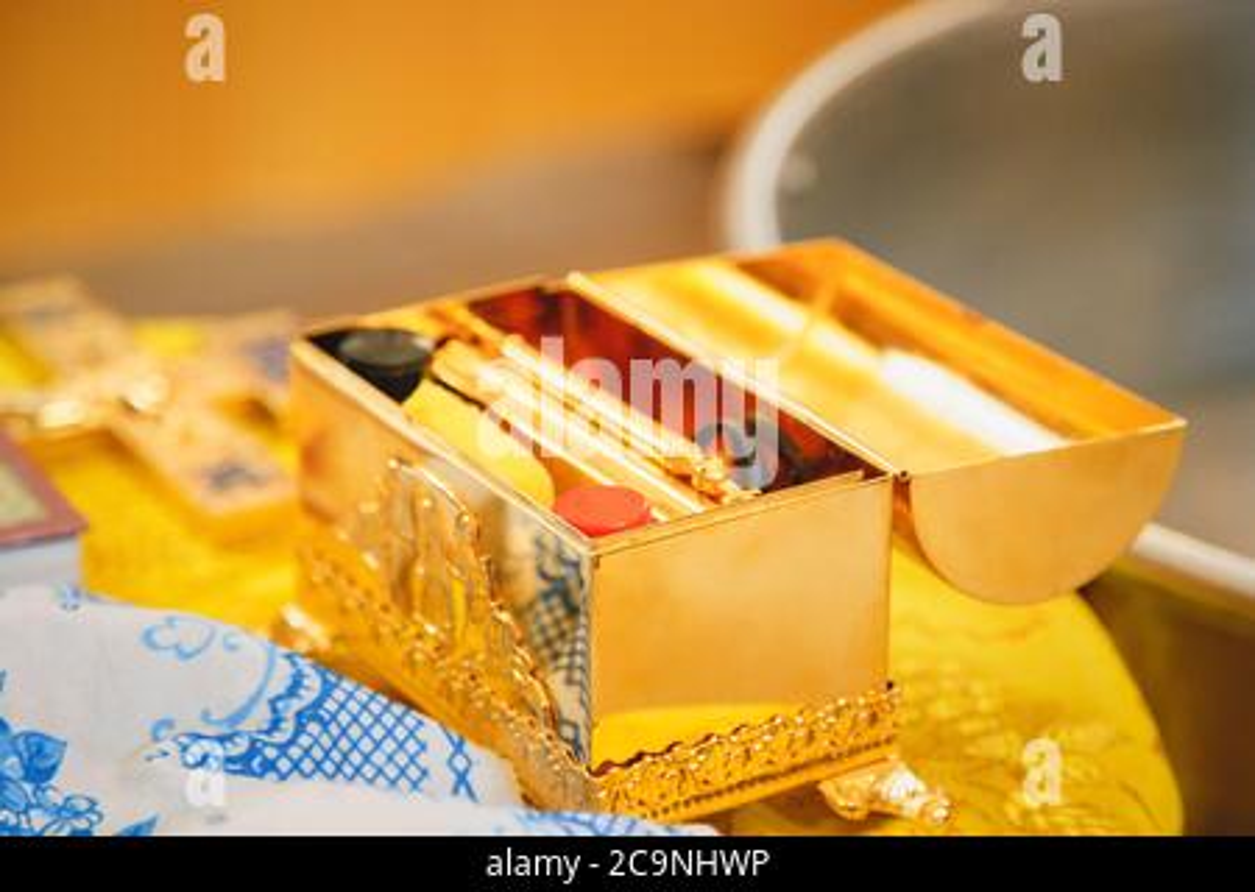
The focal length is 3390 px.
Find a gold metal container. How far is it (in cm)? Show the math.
Location: (715, 561)
Edge pixels: (305, 578), (1175, 452)
Size in the image = sqrt((1175 - 305)**2 + (578 - 452)**2) = 879 px
Actual size ~ 20.0 cm
Depth = focal length * actual size / size in the image = 3390 * 20.0 / 879 = 77.1 cm
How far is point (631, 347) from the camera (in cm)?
81.6
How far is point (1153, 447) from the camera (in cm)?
77.5
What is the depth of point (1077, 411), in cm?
79.5
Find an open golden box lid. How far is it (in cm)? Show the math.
Location: (927, 408)
Edge pixels: (575, 280), (1139, 525)
Size in the image = sqrt((1139 - 575)**2 + (525 - 280)**2) = 615 px
Actual size ~ 14.5 cm
Depth = focal length * actual size / size in the image = 3390 * 14.5 / 615 = 79.9 cm
